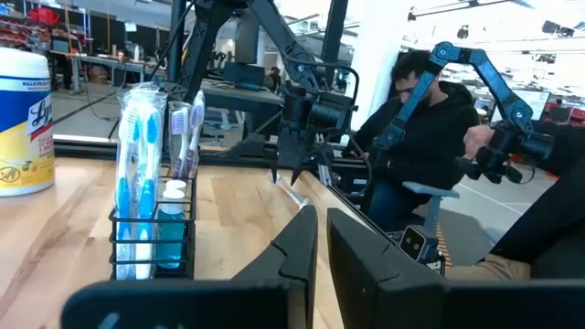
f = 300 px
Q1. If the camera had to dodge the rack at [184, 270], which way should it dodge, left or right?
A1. right

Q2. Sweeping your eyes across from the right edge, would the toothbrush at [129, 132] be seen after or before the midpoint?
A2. after

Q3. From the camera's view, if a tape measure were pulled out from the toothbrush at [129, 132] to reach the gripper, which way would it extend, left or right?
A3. right

